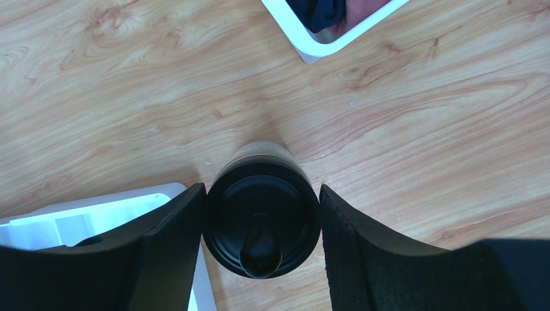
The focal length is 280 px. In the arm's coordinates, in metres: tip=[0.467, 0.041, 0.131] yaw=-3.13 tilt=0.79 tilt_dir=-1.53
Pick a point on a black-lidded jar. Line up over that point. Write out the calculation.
Black-lidded jar: at (262, 228)
Spot straight below the gripper: (261, 190)
Gap right in the picture: about 0.003 m
Gap up in the picture: about -0.010 m
Picture right, in the arm's axes = (cos(yaw), sin(yaw)) = (cos(-3.13), sin(-3.13)) = (-1.000, -0.012)
Picture up, in the arm's axes = (-sin(yaw), cos(yaw)) = (0.012, -1.000)
Move = gap right * picture right + gap up * picture up = 0.003 * (-1.000, -0.012) + (-0.010) * (0.012, -1.000) = (-0.003, 0.010) m
New position = tip + move = (0.467, 0.041) + (-0.003, 0.010) = (0.464, 0.051) m
Length of the move = sqrt((-0.003)^2 + 0.010^2) = 0.010 m
Lined up already (within 0.02 m)? 0.010 < 0.02, so yes
